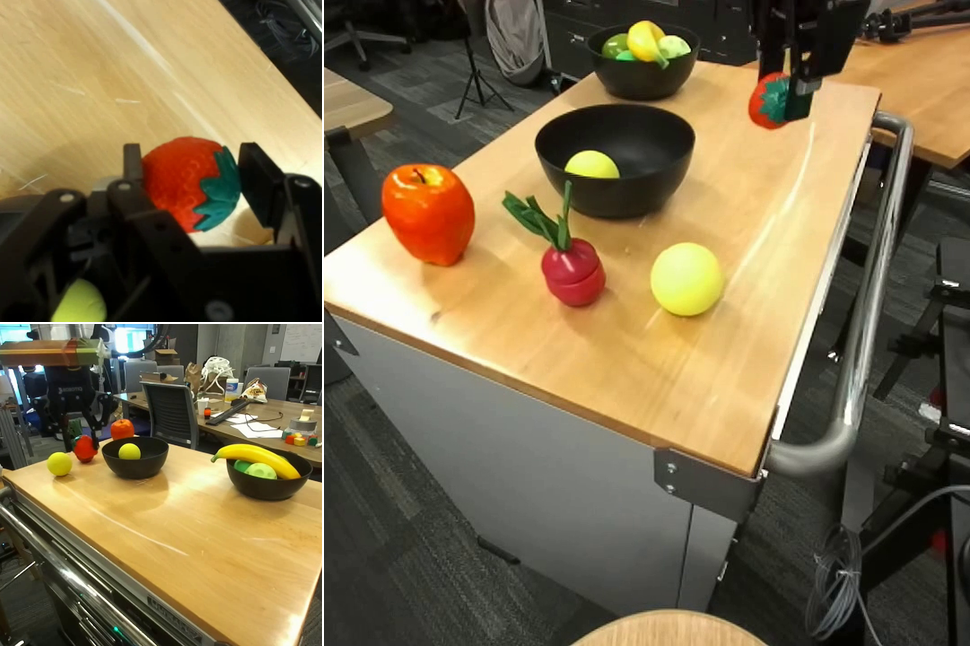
**Question:** Would you say the red strawberry located at (x=173, y=183) or pixel (x=308, y=159) is farther from the camera?
**Answer:** Pixel (x=308, y=159)

**Question:** Work out how far pixel (x=49, y=47) is from the camera's viewpoint. A rough figure will do.
**Answer:** 25 cm

**Question:** How far is pixel (x=51, y=119) from me, looking through this camera? A rough figure will do.
**Answer:** 26 cm

**Question:** How much extra distance from the camera does pixel (x=235, y=235) have compared with pixel (x=105, y=228)? A rough figure will do.
**Answer:** 18 cm

**Question:** Which lies at the greater depth: pixel (x=256, y=262) or pixel (x=66, y=180)?
**Answer:** Pixel (x=66, y=180)

**Question:** How far do you reckon the red strawberry located at (x=173, y=183) is from pixel (x=105, y=228)? A rough figure will do.
**Answer:** 4 cm

